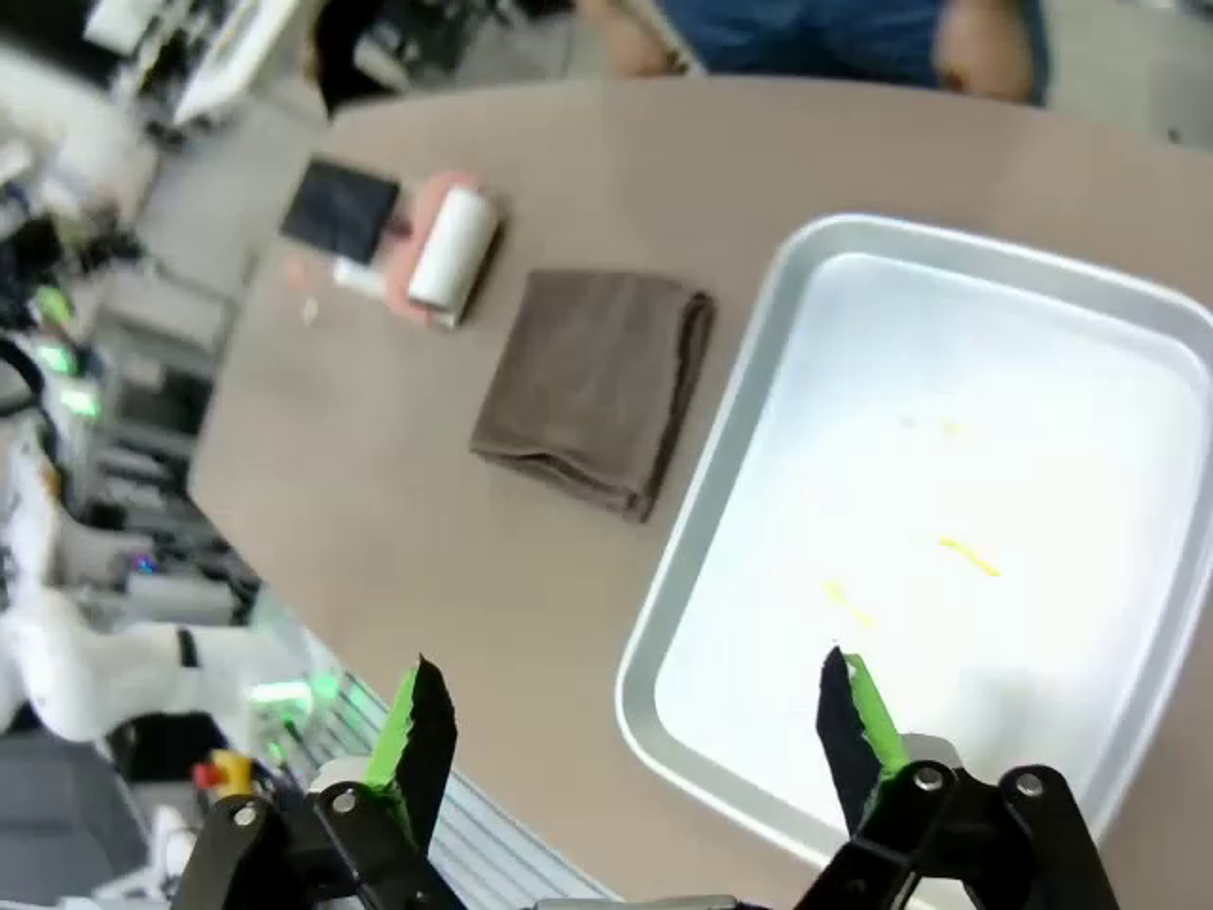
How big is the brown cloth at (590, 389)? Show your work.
Real size ≈ 16.1 cm
Endpoints: (557, 484), (632, 276)
Apparent size = √((632 − 557)² + (484 − 276)²) = 221 px
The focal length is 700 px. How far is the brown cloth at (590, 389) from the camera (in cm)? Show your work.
Depth = focal length × real size ÷ apparent size = 700 × 16.1 ÷ 221 = 51.0 cm
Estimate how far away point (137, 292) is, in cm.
270.7
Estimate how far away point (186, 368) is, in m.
2.09
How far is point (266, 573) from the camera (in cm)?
70.5
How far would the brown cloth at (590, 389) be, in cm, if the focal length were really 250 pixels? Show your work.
Depth = focal length × real size ÷ apparent size = 250 × 16.1 ÷ 221 = 18.2 cm
